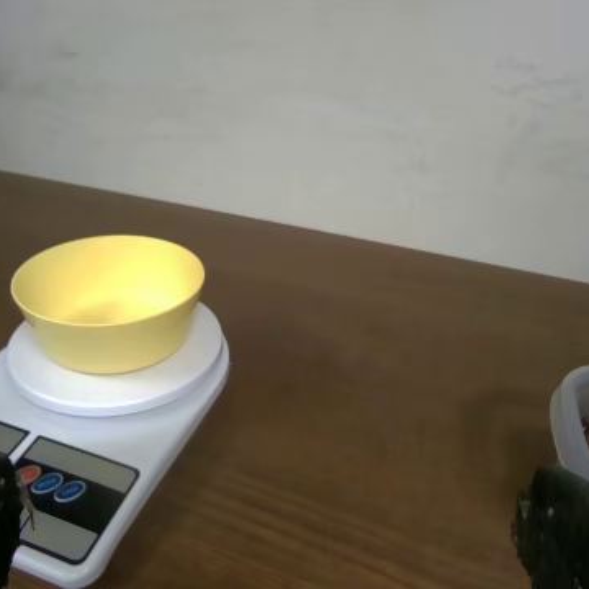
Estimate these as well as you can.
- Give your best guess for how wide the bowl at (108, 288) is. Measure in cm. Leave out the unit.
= 10.7
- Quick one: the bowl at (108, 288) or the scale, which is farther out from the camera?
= bowl
